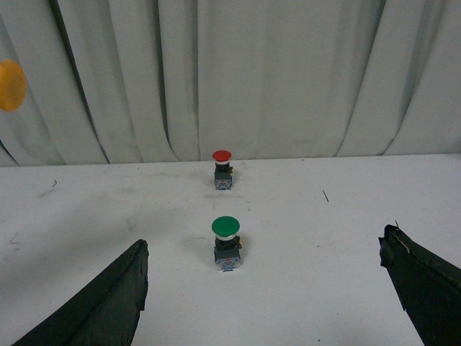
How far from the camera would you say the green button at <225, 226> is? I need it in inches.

About 15.5 inches.

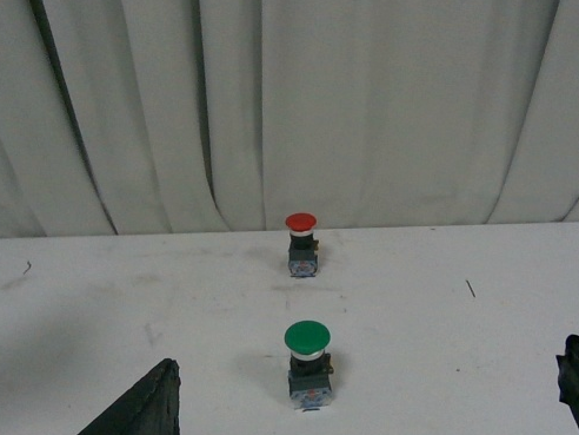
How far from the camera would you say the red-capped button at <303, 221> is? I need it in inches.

About 23.0 inches.

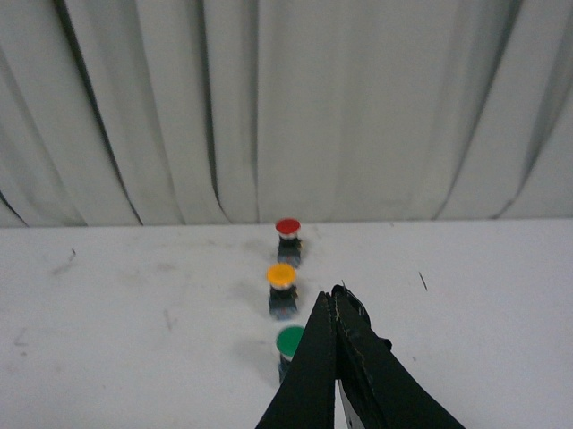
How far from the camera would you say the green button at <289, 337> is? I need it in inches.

About 14.7 inches.

